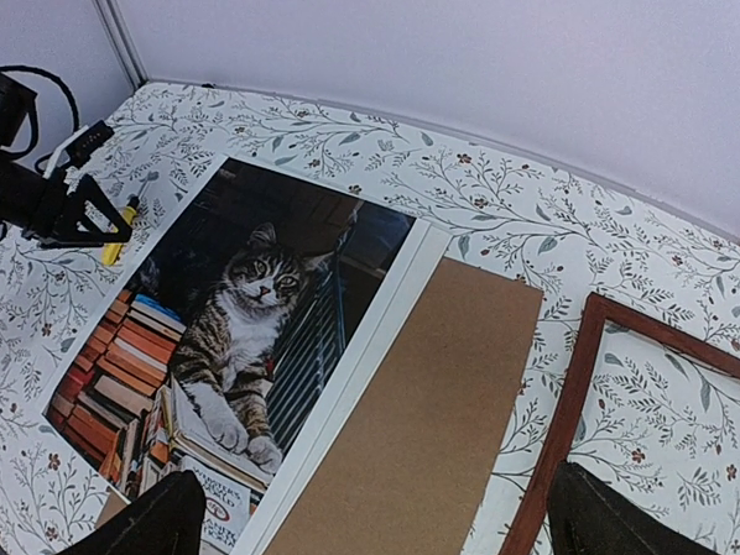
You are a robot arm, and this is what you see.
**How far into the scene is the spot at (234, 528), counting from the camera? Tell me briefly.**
The spot at (234, 528) lies at roughly 29.8 cm from the camera.

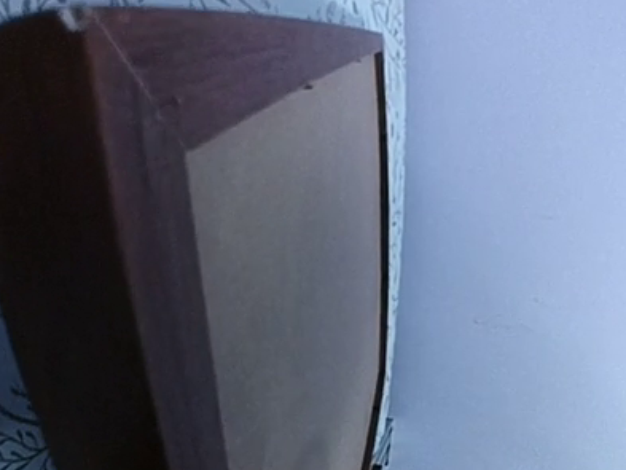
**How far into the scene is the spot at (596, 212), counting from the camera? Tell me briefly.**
The spot at (596, 212) lies at roughly 66.3 cm from the camera.

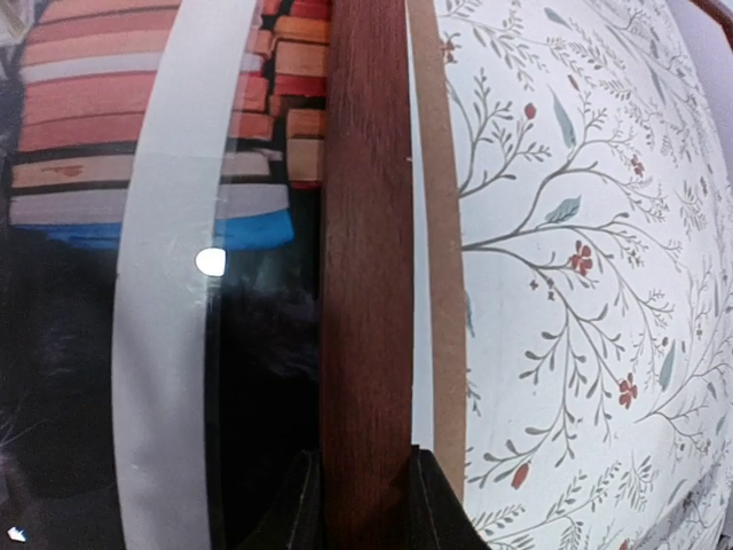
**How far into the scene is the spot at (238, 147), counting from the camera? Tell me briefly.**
The spot at (238, 147) lies at roughly 10.3 cm from the camera.

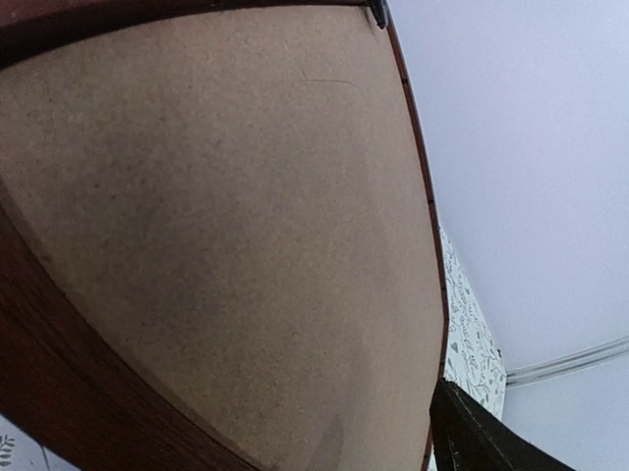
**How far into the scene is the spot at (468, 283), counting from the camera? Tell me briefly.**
The spot at (468, 283) lies at roughly 63.2 cm from the camera.

